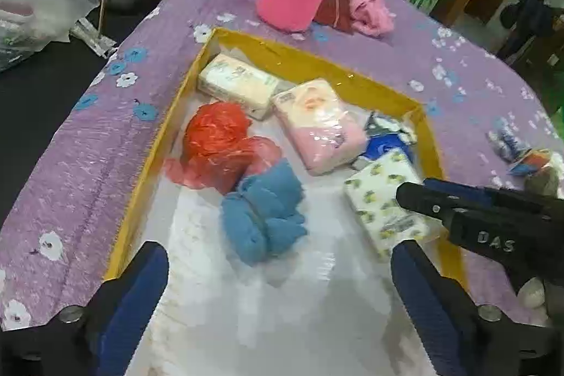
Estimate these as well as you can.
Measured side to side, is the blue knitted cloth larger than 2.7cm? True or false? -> true
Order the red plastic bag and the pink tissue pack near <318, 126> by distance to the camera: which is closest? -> Pretty sure it's the red plastic bag.
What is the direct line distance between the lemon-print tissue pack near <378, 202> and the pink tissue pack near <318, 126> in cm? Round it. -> About 7cm.
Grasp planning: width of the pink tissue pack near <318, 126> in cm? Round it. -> I'd put it at 5cm.
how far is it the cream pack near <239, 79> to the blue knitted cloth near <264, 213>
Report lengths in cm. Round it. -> 13cm
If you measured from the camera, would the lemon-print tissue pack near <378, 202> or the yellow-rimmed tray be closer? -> the yellow-rimmed tray
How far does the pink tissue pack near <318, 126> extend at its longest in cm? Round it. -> Approximately 8cm.
